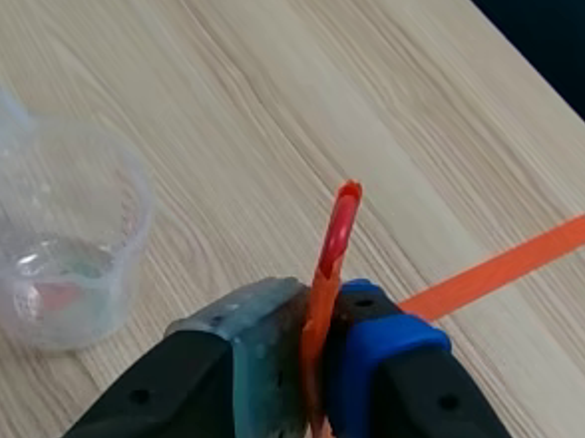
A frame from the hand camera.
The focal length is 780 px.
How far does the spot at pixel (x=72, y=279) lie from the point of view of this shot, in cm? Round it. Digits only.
34
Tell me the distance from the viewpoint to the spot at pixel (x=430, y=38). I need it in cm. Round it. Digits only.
60
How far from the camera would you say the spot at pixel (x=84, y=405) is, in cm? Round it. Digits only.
40
